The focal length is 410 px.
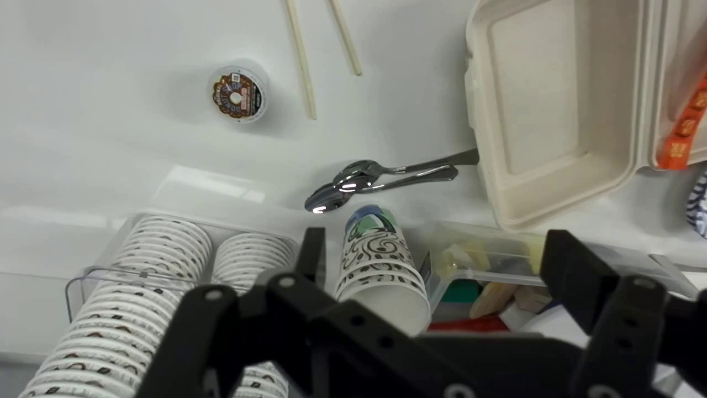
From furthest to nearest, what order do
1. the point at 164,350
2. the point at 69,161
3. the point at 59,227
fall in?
the point at 59,227 → the point at 69,161 → the point at 164,350

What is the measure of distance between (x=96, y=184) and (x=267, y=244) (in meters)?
0.191

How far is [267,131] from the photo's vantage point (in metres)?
0.406

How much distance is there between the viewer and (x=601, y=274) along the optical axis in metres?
0.124

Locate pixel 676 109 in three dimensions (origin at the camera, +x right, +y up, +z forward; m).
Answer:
(0.305, 0.086, 0.386)

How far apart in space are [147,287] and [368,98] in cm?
27.4

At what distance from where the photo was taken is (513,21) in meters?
0.347

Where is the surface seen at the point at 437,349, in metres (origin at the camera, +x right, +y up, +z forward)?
(0.018, -0.033, 0.089)

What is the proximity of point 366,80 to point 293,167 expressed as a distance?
0.395 ft

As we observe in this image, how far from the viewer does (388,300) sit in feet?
1.185

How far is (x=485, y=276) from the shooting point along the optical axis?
0.384 metres

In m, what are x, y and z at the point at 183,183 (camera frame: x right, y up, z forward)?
(-0.187, 0.018, 0.438)

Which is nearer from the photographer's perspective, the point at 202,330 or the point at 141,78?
the point at 202,330

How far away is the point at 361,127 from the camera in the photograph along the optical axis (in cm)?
40.9

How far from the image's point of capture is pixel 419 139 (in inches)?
16.55

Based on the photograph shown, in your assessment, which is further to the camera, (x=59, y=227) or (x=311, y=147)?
(x=59, y=227)

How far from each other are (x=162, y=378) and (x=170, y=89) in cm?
35.4

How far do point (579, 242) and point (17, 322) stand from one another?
27.46 inches

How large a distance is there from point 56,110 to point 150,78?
10.0cm

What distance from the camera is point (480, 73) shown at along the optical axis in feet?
1.132

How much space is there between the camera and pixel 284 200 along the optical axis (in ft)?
1.504

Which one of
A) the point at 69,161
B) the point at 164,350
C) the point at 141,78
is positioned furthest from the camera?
the point at 69,161

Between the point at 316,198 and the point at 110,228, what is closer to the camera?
the point at 316,198
